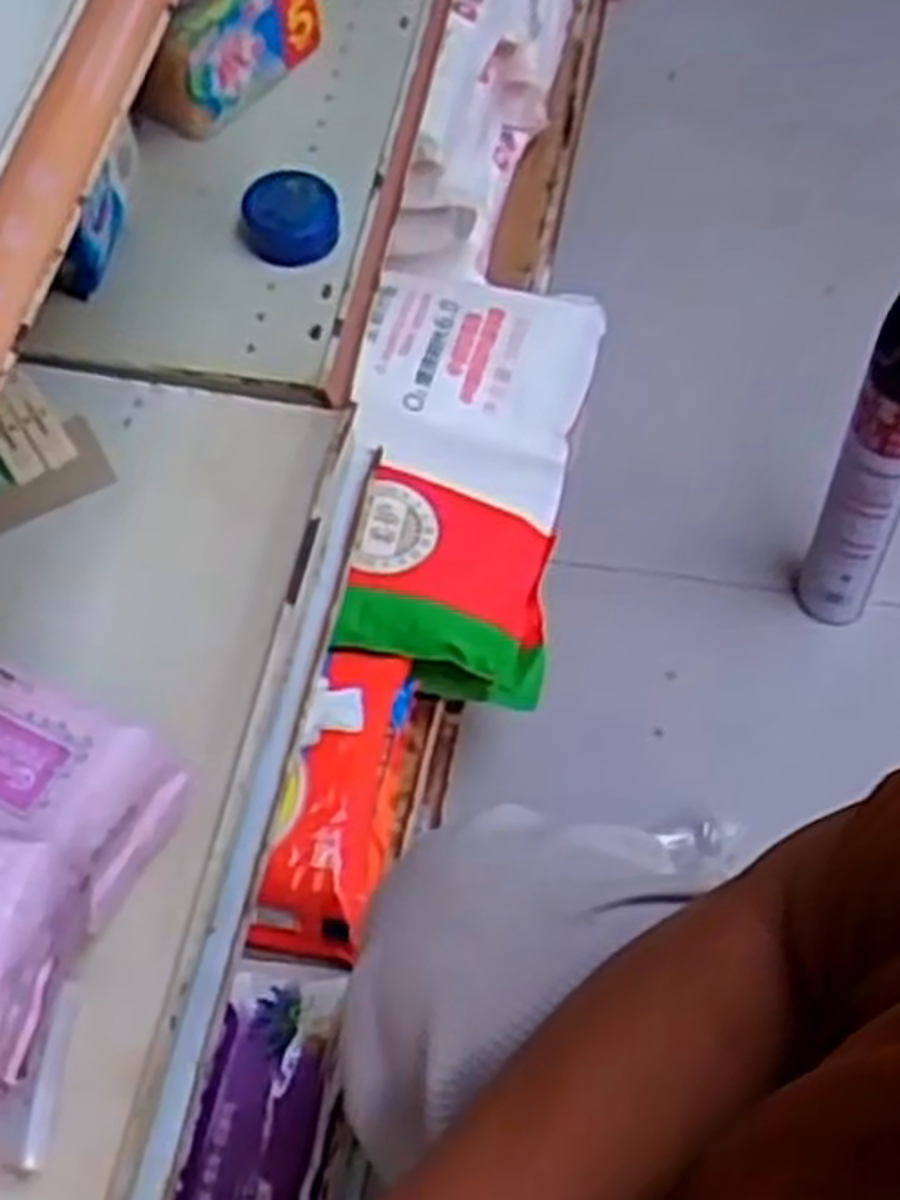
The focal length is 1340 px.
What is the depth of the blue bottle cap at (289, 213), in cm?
75.9
